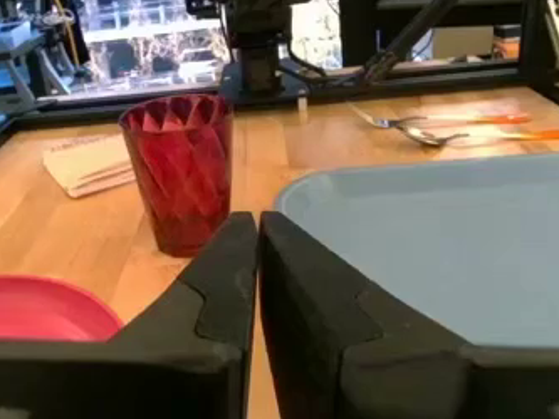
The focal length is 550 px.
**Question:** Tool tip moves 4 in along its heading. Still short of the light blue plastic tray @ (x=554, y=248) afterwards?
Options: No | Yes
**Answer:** Yes

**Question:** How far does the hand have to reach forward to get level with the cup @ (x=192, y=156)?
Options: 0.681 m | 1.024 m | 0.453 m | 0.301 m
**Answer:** 0.301 m

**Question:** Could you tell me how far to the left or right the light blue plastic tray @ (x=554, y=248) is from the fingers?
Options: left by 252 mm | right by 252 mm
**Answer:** right by 252 mm

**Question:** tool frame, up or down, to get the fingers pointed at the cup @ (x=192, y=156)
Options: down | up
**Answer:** down

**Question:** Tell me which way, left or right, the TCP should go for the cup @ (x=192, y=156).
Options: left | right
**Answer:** left

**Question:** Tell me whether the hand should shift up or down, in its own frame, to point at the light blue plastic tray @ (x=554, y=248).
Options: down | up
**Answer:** down

